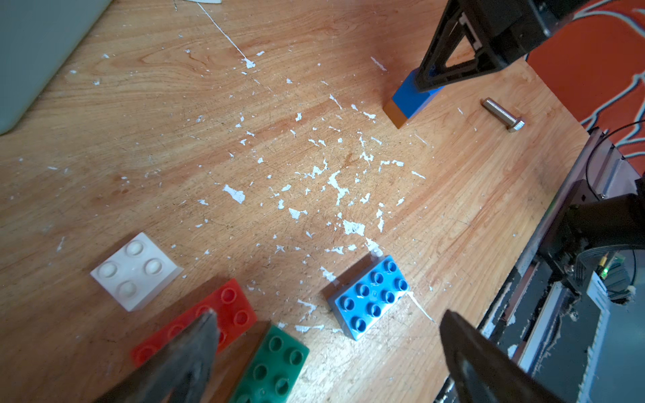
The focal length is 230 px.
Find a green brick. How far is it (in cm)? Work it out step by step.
Location: (272, 372)
Opposite edges: (250, 363), (294, 385)
Apparent size = sqrt((294 - 250)^2 + (385 - 363)^2) = 49 px
Physical size ≈ 3.1 cm
Distance = focal length * physical size / apparent size = 230 * 3.1 / 49 = 14.6 cm
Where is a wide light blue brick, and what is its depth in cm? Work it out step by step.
Location: (366, 298)
Opposite edges: (339, 322), (401, 273)
Apparent size = sqrt((401 - 339)^2 + (322 - 273)^2) = 79 px
Physical size ≈ 6.5 cm
Distance = focal length * physical size / apparent size = 230 * 6.5 / 79 = 18.9 cm
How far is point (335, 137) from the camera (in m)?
0.248
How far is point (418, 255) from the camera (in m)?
0.231
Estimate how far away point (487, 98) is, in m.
0.359
